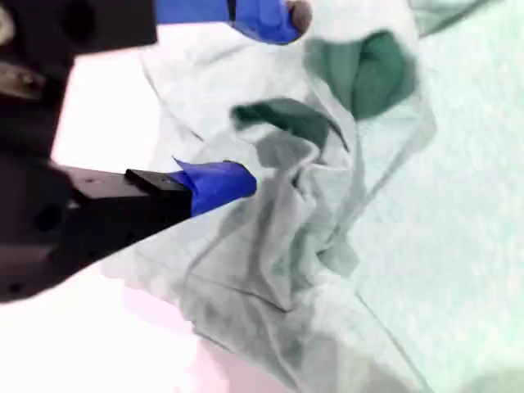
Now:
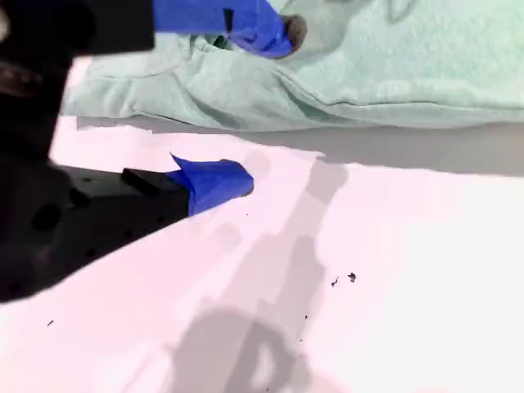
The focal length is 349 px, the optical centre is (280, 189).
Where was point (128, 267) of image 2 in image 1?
out of view
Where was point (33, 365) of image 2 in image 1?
out of view
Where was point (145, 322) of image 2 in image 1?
out of view
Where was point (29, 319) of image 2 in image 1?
out of view
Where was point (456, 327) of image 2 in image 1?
out of view
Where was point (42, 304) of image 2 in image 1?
out of view
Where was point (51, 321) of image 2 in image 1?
out of view
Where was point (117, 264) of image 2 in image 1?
out of view
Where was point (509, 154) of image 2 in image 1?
out of view
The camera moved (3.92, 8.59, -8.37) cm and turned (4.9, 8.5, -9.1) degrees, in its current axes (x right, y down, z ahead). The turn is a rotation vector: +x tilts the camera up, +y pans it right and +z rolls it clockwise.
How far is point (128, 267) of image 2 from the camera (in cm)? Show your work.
In image 1: out of view, so can't triangulate
Depth by eye ≈ 18.5 cm
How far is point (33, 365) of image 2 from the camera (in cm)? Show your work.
In image 1: out of view, so can't triangulate
Depth by eye ≈ 19.3 cm
